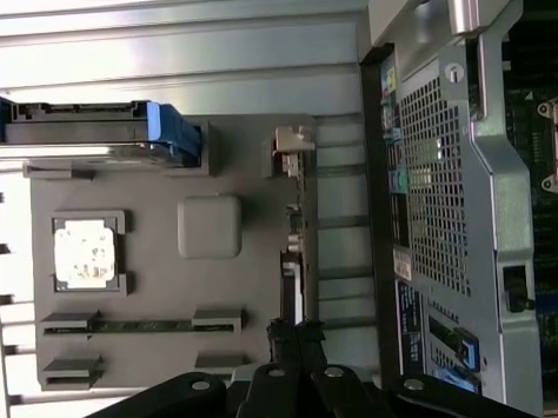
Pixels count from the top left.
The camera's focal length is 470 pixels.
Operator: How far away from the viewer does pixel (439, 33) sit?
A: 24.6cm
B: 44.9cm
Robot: A
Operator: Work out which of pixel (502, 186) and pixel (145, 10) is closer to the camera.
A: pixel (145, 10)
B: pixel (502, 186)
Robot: B
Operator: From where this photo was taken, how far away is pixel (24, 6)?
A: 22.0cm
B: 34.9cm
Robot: B
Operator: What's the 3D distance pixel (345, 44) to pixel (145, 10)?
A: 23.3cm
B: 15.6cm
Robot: B
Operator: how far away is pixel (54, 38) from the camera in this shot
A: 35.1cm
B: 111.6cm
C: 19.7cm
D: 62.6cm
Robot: A
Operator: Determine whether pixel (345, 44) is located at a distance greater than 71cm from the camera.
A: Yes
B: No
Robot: B
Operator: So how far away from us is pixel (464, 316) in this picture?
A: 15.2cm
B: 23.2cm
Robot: B
